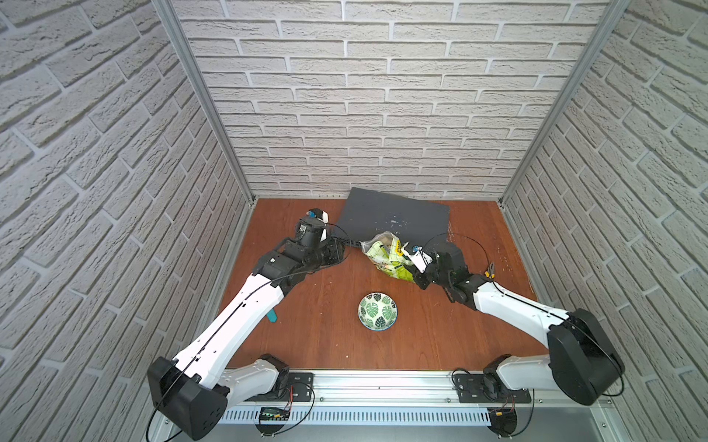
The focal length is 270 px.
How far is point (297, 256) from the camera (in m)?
0.56
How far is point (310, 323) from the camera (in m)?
0.88
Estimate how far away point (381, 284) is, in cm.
95.9
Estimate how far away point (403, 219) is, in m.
1.11
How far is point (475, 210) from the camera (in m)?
1.20
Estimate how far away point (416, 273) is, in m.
0.77
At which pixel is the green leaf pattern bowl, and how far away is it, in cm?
(378, 311), 89.0 cm
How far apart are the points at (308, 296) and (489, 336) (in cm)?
61.0
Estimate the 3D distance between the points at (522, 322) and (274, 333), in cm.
70.3
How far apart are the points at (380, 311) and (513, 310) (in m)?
0.45
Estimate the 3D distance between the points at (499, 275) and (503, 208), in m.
0.43
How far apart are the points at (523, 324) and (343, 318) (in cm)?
54.0
